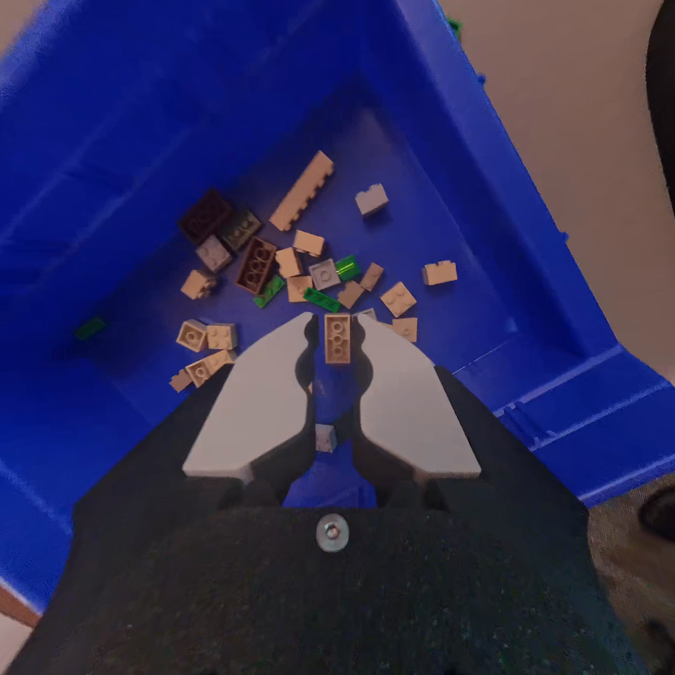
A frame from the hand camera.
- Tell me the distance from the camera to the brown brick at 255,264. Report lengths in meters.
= 0.178
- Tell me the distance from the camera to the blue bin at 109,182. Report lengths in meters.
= 0.123
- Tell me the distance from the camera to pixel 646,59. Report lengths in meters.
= 0.146
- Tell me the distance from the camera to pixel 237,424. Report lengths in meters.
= 0.072
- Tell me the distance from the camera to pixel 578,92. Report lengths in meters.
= 0.152
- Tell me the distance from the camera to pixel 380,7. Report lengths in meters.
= 0.117
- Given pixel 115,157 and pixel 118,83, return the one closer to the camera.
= pixel 118,83
